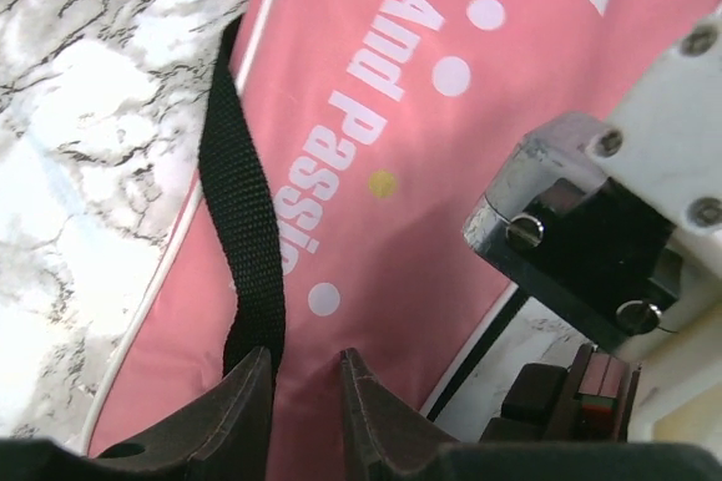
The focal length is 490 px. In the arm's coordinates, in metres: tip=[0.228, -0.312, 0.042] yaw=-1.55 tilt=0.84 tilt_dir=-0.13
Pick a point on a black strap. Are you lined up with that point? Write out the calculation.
Black strap: pixel (238, 198)
Where the gripper would land if it went straight down: (299, 351)
Offset right in the picture ≈ -0.020 m
Offset up in the picture ≈ 0.051 m
Picture right, in the arm's axes = (cos(yaw), sin(yaw)) = (cos(-1.55), sin(-1.55)) = (0.021, -1.000)
Picture up, in the arm's axes = (-sin(yaw), cos(yaw)) = (1.000, 0.021)
Move = offset right · picture right + offset up · picture up = -0.020 · (0.021, -1.000) + 0.051 · (1.000, 0.021) = (0.051, 0.021) m
New position = tip + move = (0.228, -0.312) + (0.051, 0.021) = (0.279, -0.291) m
Length of the move = √(0.051² + 0.021²) = 0.055 m
Lined up (within 0.02 m)? 0.055 ≥ 0.02, so no
